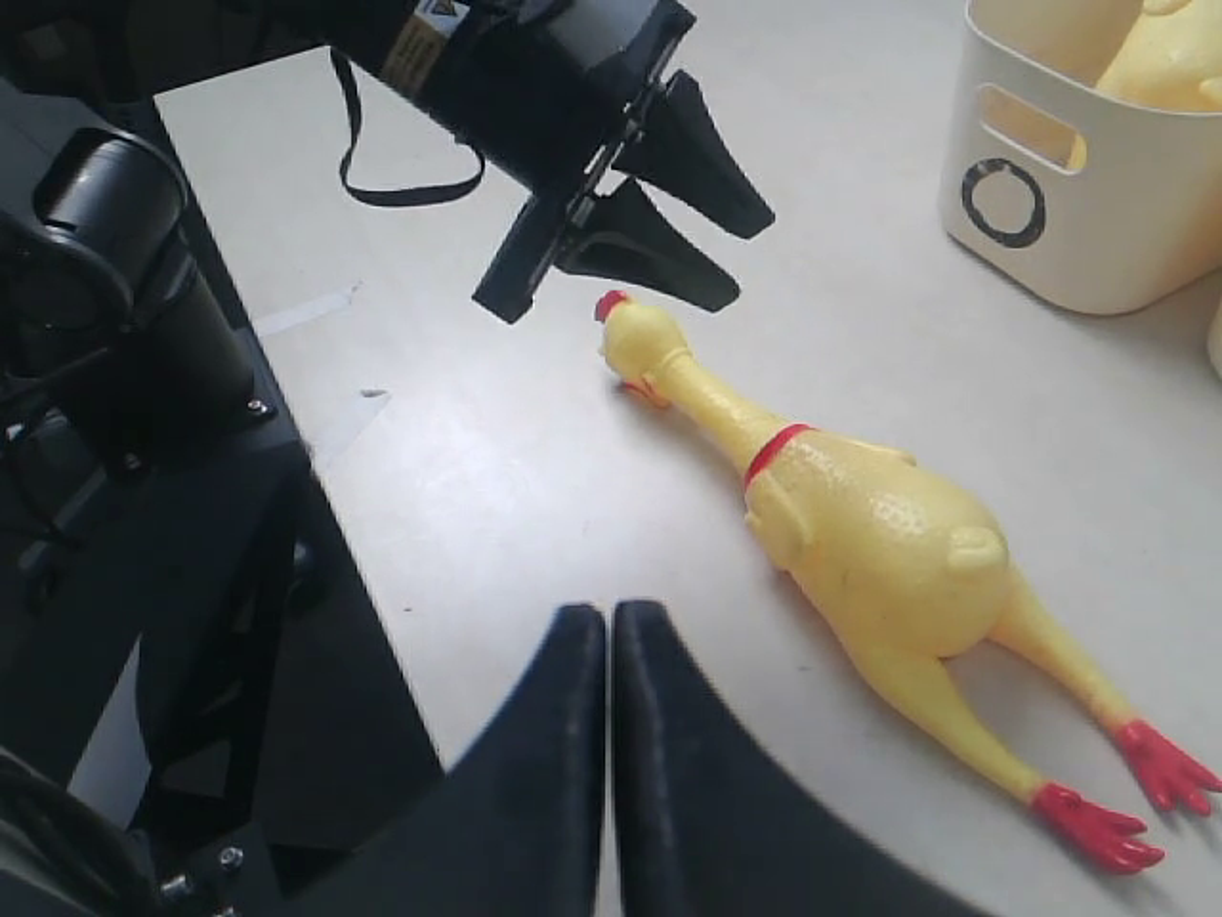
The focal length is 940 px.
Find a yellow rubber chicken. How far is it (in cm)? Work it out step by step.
Location: (902, 558)
Edges: (829, 623), (974, 499)
Apparent size = sqrt((974 - 829)^2 + (623 - 499)^2) = 191 px
Actual size: about 8.2 cm
Distance = focal length * actual size / apparent size = 940 * 8.2 / 191 = 40.4 cm
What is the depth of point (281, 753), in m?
0.54
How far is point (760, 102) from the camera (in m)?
0.78
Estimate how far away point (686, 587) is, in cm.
46.9
